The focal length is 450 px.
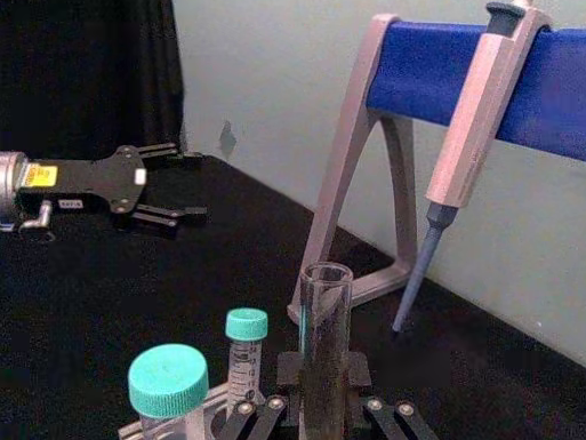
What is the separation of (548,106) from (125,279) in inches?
16.89

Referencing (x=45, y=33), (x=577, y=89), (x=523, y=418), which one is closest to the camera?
(x=577, y=89)

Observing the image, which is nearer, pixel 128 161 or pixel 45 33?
pixel 128 161

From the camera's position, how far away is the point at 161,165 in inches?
16.89

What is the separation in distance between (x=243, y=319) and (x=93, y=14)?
2.887 ft

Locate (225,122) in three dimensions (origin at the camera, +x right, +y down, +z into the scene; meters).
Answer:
(-0.128, -0.185, 0.859)

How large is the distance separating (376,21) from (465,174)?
0.161 metres

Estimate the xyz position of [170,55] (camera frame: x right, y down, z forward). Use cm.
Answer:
(-25.6, -34.6, 94.8)

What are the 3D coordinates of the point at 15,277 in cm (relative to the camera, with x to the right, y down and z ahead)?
(-30.3, 6.3, 49.3)

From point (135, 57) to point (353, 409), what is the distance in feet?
3.144

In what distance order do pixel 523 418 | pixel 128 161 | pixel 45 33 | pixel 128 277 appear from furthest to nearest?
pixel 45 33, pixel 128 277, pixel 128 161, pixel 523 418

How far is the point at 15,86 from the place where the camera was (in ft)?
2.830

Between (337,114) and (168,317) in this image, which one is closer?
(168,317)

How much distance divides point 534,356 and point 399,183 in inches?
7.82

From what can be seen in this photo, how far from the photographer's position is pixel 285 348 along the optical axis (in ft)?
1.309

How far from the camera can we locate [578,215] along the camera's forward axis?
0.365 metres

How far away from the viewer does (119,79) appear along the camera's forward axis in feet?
3.137

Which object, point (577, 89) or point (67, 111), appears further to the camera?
point (67, 111)

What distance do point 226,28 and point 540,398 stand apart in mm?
703

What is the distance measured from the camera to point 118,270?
20.15 inches

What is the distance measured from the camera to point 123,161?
1.319 feet

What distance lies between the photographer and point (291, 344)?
404mm

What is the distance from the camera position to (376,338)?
0.412 meters
